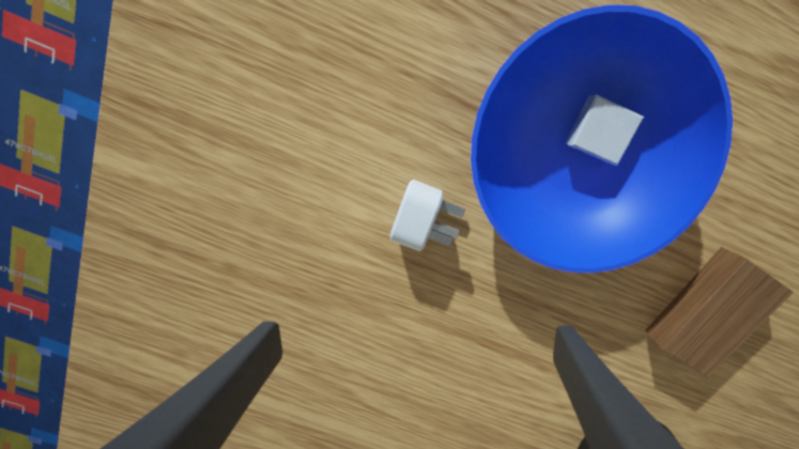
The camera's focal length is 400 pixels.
**is it lined up with the charger within 3 centimeters or not
Answer yes or no.**
Yes.

**How far is it from the fingertips to the bowl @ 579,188 in centimetres?**
Roughly 18.4 centimeters.

**side-to-side offset of the block @ 603,129 from fingertips
In centimetres, please.**
Estimate: 10.6 centimeters to the right.

**Work out how far the charger is from the camera's viewpoint. In centimetres, please.**
Its depth is about 24.9 centimeters.

**Does aligning the hand with the block @ 717,311 involve moving right? Answer yes or no.**
Yes.

